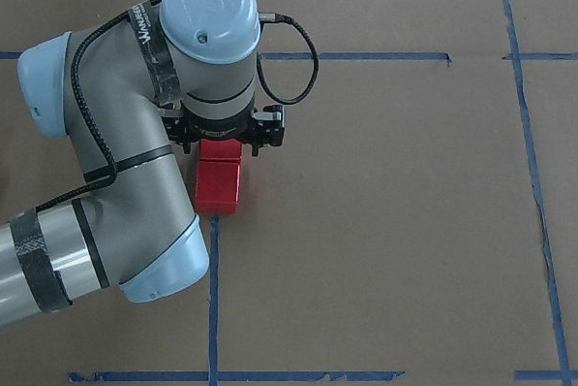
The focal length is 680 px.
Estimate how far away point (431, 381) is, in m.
0.757
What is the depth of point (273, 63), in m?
0.898
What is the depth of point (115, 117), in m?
0.498
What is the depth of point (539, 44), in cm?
90.3
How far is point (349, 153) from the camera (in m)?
0.855
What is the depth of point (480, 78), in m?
0.892
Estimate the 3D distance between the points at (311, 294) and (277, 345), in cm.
7.1
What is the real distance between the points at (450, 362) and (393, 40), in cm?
40.9
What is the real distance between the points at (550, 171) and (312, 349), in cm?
37.4
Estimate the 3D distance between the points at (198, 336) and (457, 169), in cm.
37.8
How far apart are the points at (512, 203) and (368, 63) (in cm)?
25.1
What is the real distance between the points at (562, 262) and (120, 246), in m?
0.568
